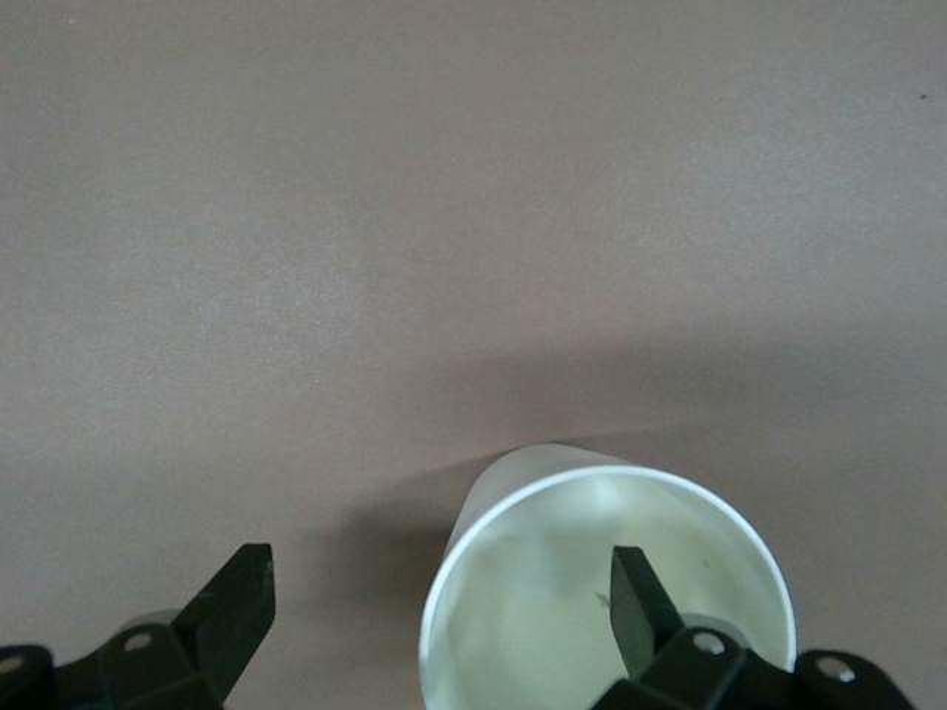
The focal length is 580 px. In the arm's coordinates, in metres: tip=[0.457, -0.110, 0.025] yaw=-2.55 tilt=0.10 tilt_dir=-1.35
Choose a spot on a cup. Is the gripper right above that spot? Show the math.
Cup: pixel (518, 636)
Going straight down, the gripper lands at: (442, 578)
Offset right in the image ≈ 0.023 m
Offset up in the image ≈ -0.026 m
Image right, in the arm's axes = (cos(yaw), sin(yaw)) = (cos(-2.55), sin(-2.55)) = (-0.830, -0.558)
Image up, in the arm's axes = (-sin(yaw), cos(yaw)) = (0.558, -0.830)
Move = offset right × image right + offset up × image up = 0.023 × (-0.830, -0.558) + (-0.026) × (0.558, -0.830) = (-0.034, 0.009) m
New position = tip + move = (0.457, -0.110) + (-0.034, 0.009) = (0.423, -0.101) m
Length of the move = √((-0.034)² + 0.009²) = 0.035 m
Lined up (within 0.02 m)? 0.035 ≥ 0.02, so no
